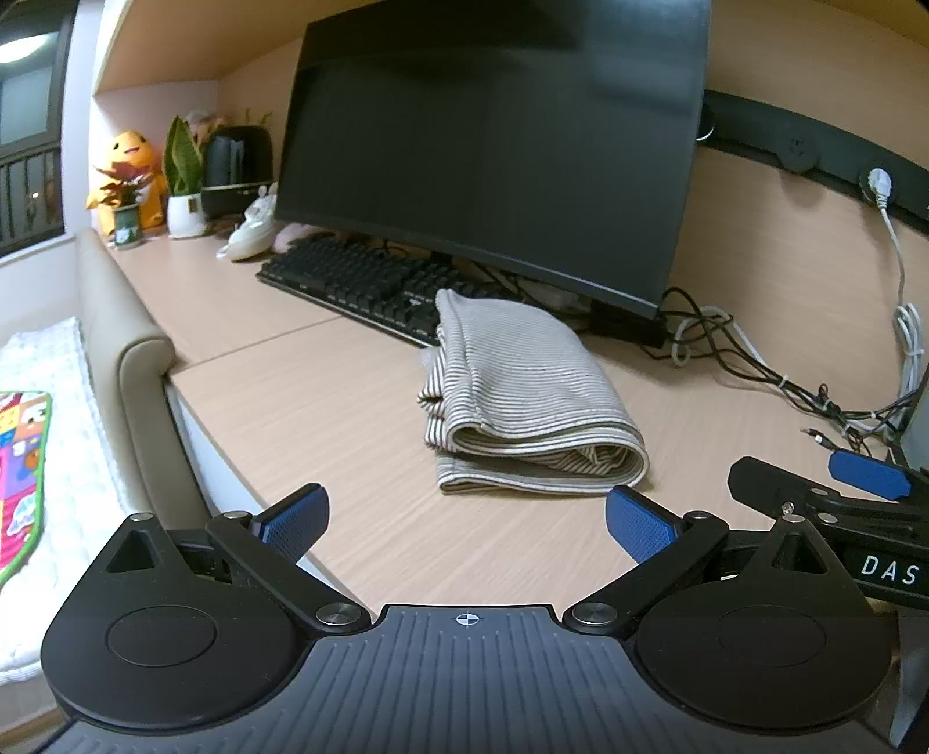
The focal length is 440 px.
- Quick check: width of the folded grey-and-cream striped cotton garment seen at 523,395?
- 15.7 cm
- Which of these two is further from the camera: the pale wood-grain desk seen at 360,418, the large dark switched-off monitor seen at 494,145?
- the large dark switched-off monitor
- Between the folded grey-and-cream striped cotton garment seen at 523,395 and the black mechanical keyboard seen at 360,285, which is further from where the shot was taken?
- the black mechanical keyboard
